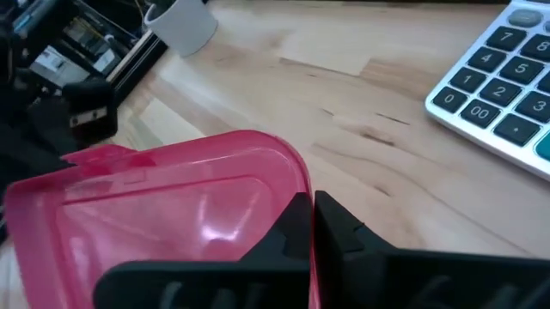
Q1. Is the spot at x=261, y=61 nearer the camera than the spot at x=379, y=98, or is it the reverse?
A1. the spot at x=379, y=98

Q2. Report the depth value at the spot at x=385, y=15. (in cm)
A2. 30.7 cm

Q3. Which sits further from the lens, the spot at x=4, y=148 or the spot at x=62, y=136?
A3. the spot at x=62, y=136

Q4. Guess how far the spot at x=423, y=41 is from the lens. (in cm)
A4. 26.2 cm

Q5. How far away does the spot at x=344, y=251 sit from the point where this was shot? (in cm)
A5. 6.1 cm

